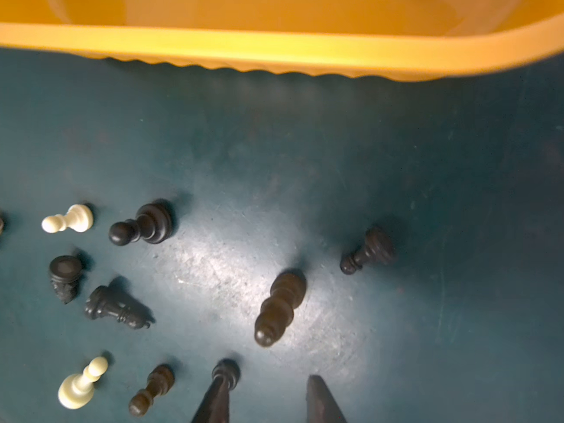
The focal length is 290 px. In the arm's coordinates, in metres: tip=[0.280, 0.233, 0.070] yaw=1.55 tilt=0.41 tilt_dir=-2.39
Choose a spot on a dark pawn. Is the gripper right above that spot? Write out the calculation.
Dark pawn: pixel (378, 249)
Spot straight below the gripper: (295, 312)
Error right in the image ≈ 0.037 m
Error up in the image ≈ 0.038 m
Image right, in the arm's axes = (cos(yaw), sin(yaw)) = (cos(1.55), sin(1.55)) = (0.021, 1.000)
Image up, in the arm's axes = (-sin(yaw), cos(yaw)) = (-1.000, 0.021)
Move = error right × image right + error up × image up = 0.037 × (0.021, 1.000) + 0.038 × (-1.000, 0.021) = (-0.037, 0.038) m
New position = tip + move = (0.280, 0.233) + (-0.037, 0.038) = (0.243, 0.271) m
Distance to move = √((-0.037)² + 0.038²) = 0.053 m
Lined up (within 0.02 m)? 0.053 ≥ 0.02, so no
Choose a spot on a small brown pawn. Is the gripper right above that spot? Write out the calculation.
Small brown pawn: pixel (286, 297)
Spot straight below the gripper: (295, 312)
Error right in the image ≈ 0.000 m
Error up in the image ≈ 0.015 m
Image right, in the arm's axes = (cos(yaw), sin(yaw)) = (cos(1.55), sin(1.55)) = (0.021, 1.000)
Image up, in the arm's axes = (-sin(yaw), cos(yaw)) = (-1.000, 0.021)
Move = error right × image right + error up × image up = 0.000 × (0.021, 1.000) + 0.015 × (-1.000, 0.021) = (-0.015, 0.000) m
New position = tip + move = (0.280, 0.233) + (-0.015, 0.000) = (0.265, 0.233) m
Distance to move = √((-0.015)² + 0.000²) = 0.015 m
Lined up (within 0.02 m)? 0.015 < 0.02, so yes
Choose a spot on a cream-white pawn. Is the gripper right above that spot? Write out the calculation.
Cream-white pawn: pixel (75, 393)
Spot straight below the gripper: (295, 312)
Error right in the image ≈ -0.145 m
Error up in the image ≈ -0.070 m
Image right, in the arm's axes = (cos(yaw), sin(yaw)) = (cos(1.55), sin(1.55)) = (0.021, 1.000)
Image up, in the arm's axes = (-sin(yaw), cos(yaw)) = (-1.000, 0.021)
Move = error right × image right + error up × image up = -0.145 × (0.021, 1.000) + (-0.070) × (-1.000, 0.021) = (0.067, -0.146) m
New position = tip + move = (0.280, 0.233) + (0.067, -0.146) = (0.347, 0.087) m
Distance to move = √(0.067² + (-0.146)²) = 0.161 m
Lined up (within 0.02 m)? 0.161 ≥ 0.02, so no
